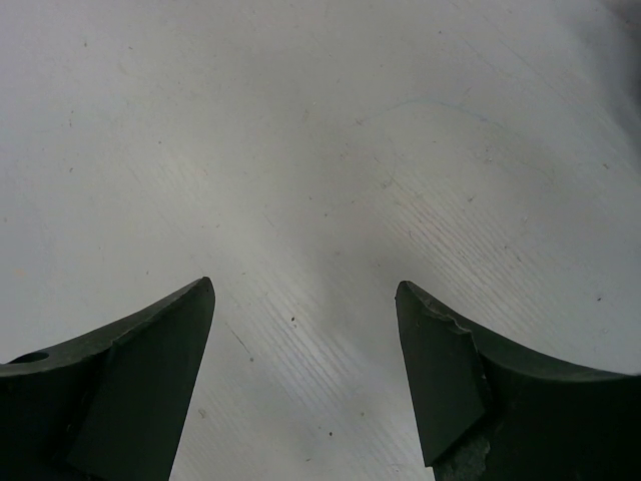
Length of the straight line joining pixel column 9, row 139 and pixel column 252, row 334? (Unit: cm) Tell me briefly. roughly 23.5 centimetres
Between pixel column 57, row 68 and pixel column 252, row 334, what's closest to the camera? Tell me briefly. Looks like pixel column 252, row 334.
Depth of pixel column 34, row 218 from the viewer? (Unit: cm) Tell me briefly. Around 27.9 centimetres.
camera to pixel column 531, row 371 distance pls
(Unit: cm) Tell me briefly. 6.8 centimetres, roughly.
Q: distance between pixel column 34, row 218 and pixel column 124, row 100? (Unit: cm) Tell me briefly. Looks like 10.8 centimetres.
Are the camera and pixel column 124, row 100 more than 11 centimetres apart? Yes
